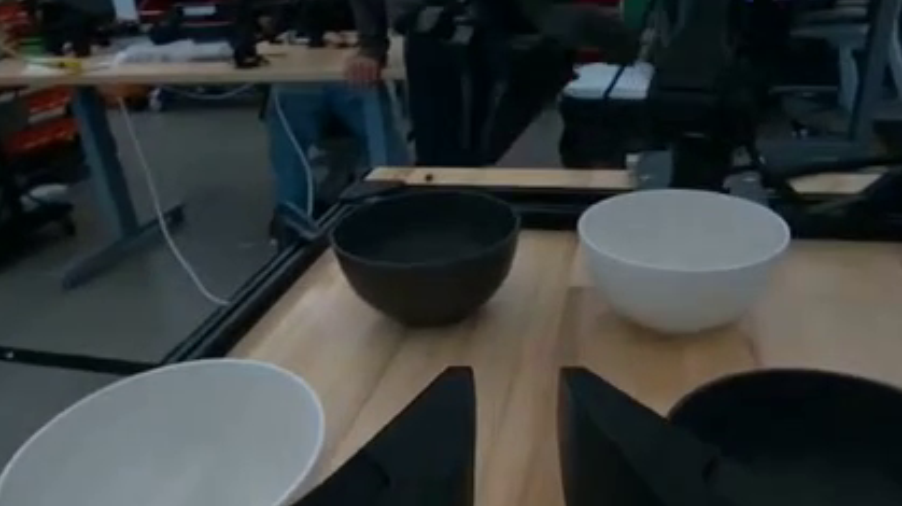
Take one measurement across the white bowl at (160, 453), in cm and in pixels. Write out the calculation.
True span ≈ 14.9 cm
Edge pixels: (20, 445), (323, 445)
Span in pixels = 323 − 20 = 303 px
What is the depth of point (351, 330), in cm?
57.4
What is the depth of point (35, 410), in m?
2.15
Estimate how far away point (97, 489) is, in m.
0.36
